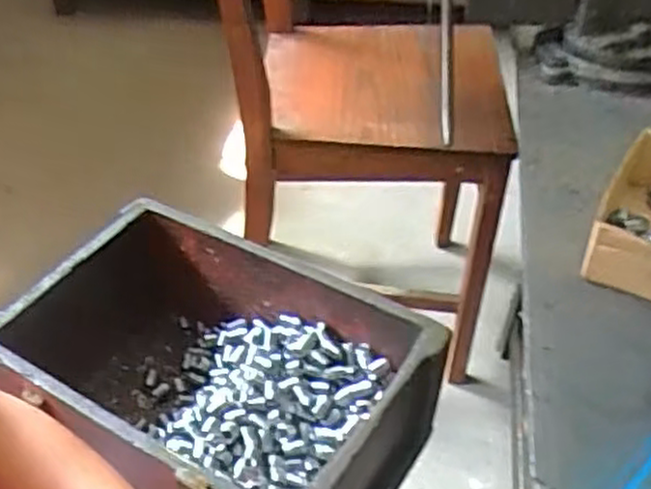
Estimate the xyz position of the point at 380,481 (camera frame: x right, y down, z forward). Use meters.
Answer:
(0.045, 0.197, 0.609)

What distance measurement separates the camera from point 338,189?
1614 mm

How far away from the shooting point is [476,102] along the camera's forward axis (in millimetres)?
1060

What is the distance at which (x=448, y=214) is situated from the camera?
1.557 meters

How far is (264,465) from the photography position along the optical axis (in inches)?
25.26

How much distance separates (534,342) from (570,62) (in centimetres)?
42.4

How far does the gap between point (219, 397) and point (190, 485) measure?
0.185 m

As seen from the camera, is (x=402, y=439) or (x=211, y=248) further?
(x=211, y=248)

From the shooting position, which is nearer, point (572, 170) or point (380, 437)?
point (380, 437)

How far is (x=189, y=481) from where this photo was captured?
50.7 centimetres

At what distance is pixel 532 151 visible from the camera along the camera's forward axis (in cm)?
76.7

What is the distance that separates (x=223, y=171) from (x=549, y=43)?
3.638 ft

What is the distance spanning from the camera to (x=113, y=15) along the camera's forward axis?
244.0 cm

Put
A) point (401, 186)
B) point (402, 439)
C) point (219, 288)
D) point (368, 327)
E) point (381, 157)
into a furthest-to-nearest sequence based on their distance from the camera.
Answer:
1. point (401, 186)
2. point (381, 157)
3. point (219, 288)
4. point (368, 327)
5. point (402, 439)

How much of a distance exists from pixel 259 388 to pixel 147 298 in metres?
0.200

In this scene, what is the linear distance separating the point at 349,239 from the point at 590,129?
927 millimetres

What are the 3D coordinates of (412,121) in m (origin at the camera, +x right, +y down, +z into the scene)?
(0.121, -0.171, 1.106)

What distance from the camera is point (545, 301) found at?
595 mm

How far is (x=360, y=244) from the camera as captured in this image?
168.4 centimetres

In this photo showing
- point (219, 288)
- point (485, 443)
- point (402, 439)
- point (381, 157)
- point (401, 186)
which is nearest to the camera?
point (402, 439)

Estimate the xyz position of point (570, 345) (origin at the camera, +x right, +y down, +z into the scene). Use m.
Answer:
(0.179, 0.076, 0.567)

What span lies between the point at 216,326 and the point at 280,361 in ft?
0.350

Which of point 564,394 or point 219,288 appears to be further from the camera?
point 219,288
